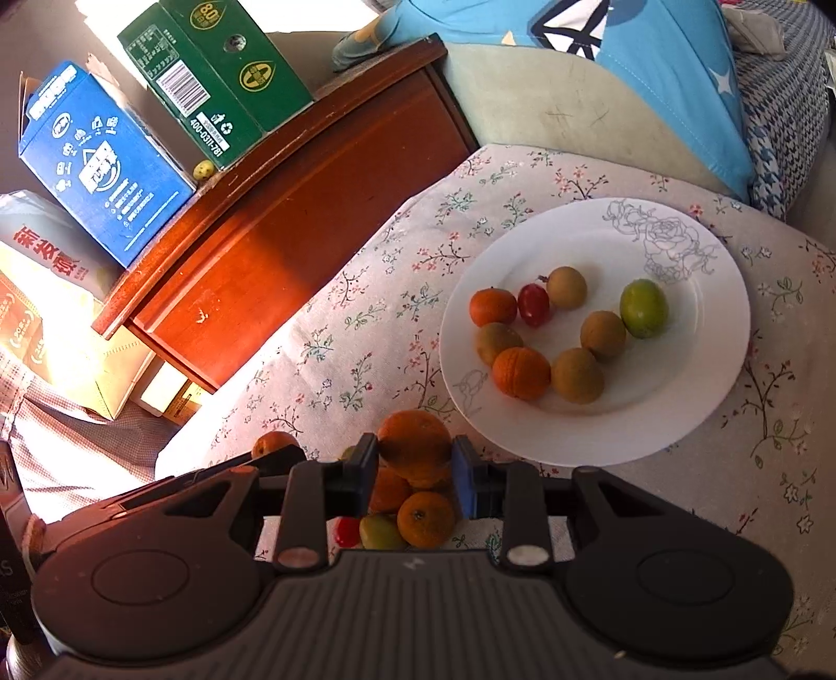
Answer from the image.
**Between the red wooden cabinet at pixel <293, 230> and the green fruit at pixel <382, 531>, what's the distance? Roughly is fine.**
roughly 0.32 m

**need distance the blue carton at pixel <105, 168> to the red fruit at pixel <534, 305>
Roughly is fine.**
roughly 0.48 m

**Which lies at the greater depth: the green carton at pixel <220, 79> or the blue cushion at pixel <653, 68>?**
the green carton

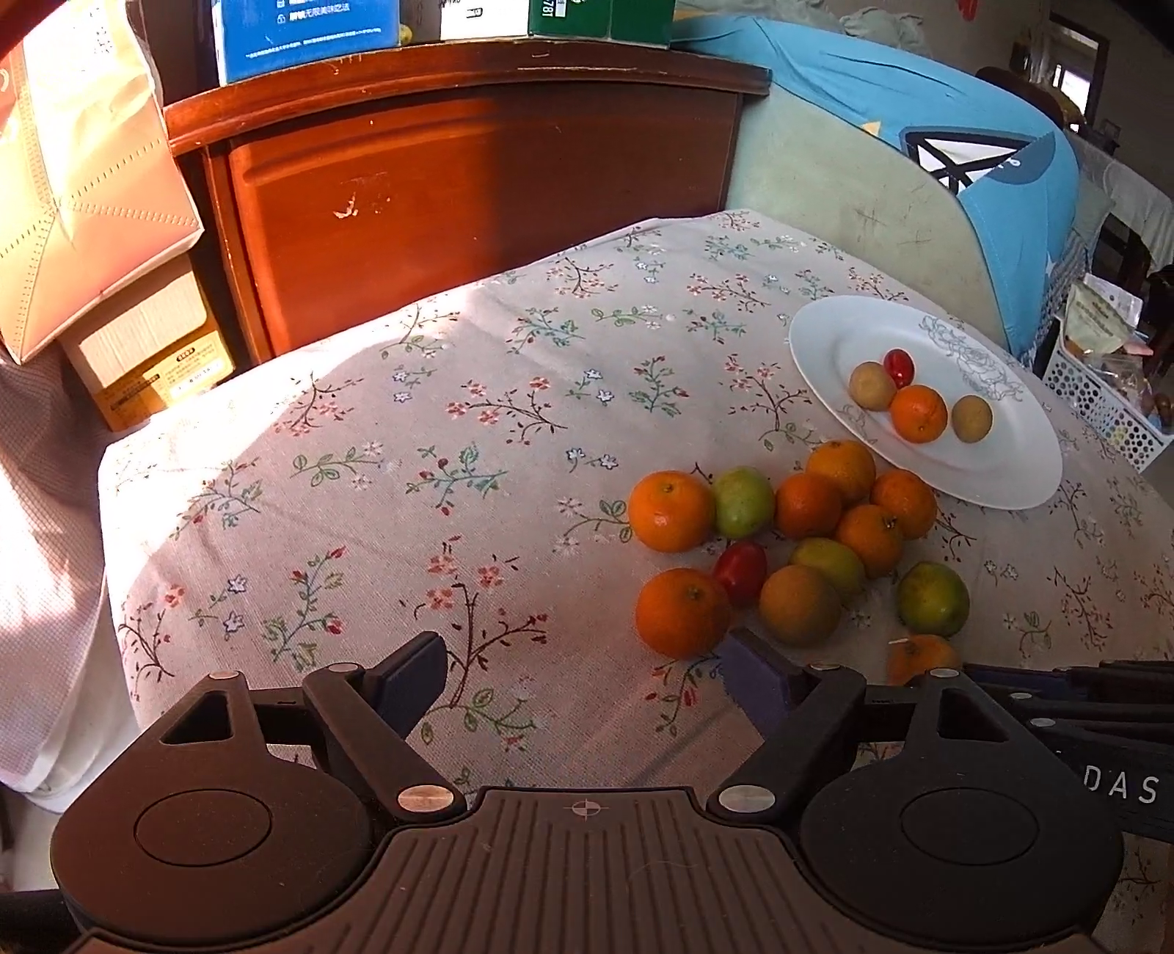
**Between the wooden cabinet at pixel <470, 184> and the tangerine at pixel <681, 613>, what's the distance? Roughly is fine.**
roughly 0.30 m

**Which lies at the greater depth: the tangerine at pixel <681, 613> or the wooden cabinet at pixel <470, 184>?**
the wooden cabinet

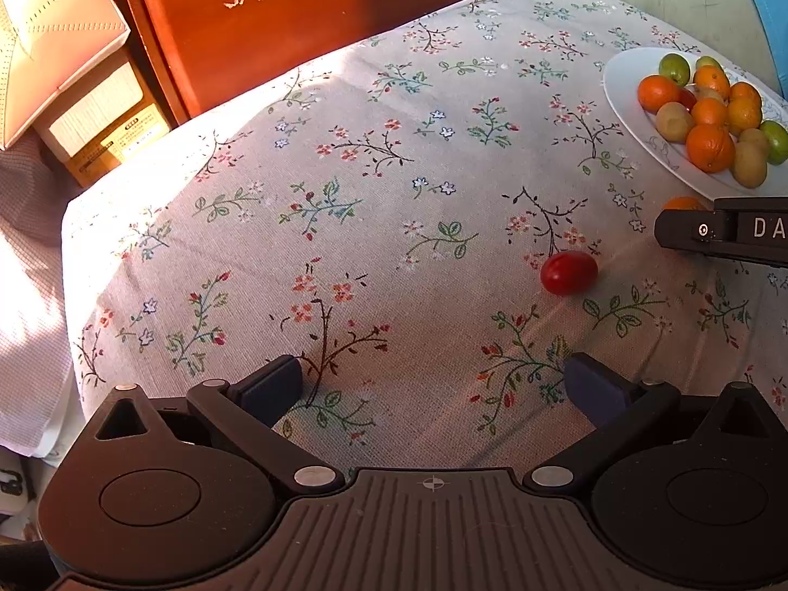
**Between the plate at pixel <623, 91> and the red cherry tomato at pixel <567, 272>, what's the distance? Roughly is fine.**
roughly 0.17 m

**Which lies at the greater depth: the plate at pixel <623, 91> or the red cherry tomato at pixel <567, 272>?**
the plate

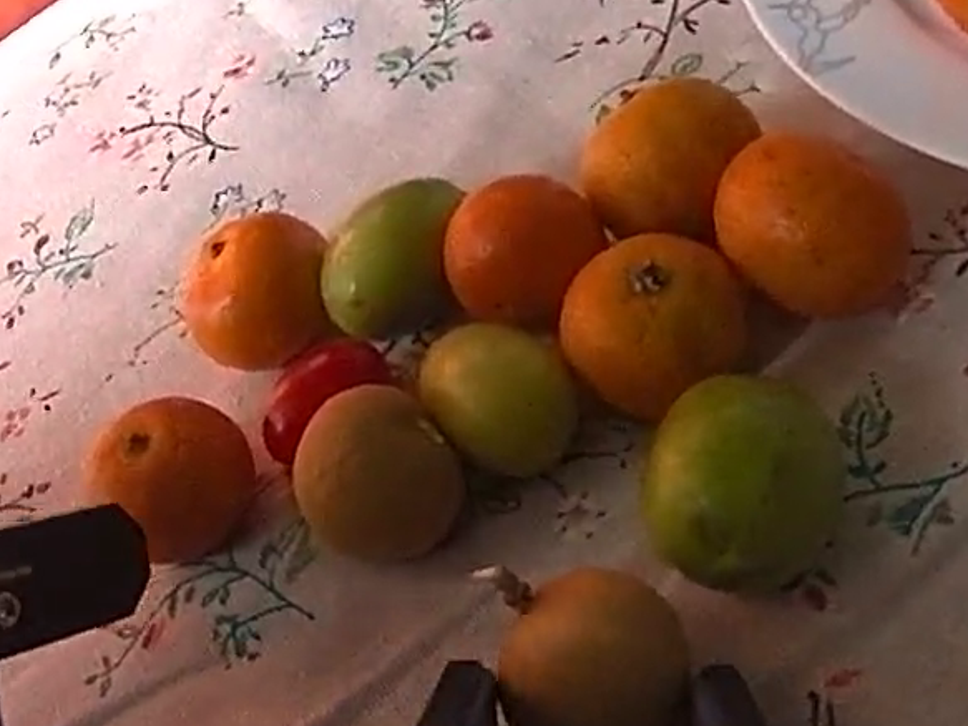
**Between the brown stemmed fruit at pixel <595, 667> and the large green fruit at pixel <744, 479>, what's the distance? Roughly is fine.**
roughly 0.05 m

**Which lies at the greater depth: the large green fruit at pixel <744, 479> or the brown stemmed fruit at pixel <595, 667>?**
the large green fruit

